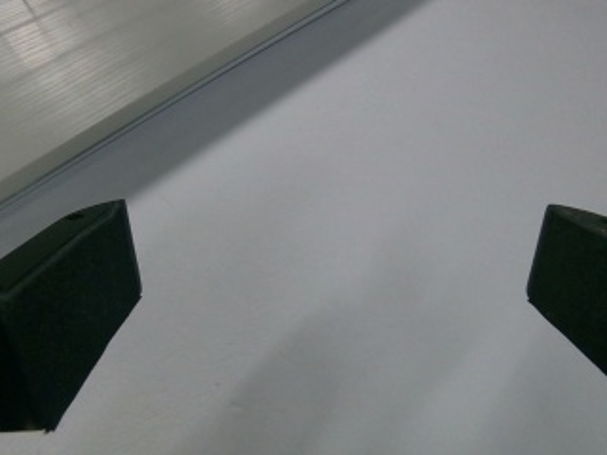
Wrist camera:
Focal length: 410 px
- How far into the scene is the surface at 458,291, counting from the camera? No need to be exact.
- 163 mm
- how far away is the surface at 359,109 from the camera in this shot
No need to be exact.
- 224 mm
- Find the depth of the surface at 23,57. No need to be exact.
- 233 mm
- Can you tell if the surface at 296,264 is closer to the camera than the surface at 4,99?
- yep
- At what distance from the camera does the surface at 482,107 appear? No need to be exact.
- 221 mm
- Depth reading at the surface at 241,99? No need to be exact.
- 229 mm
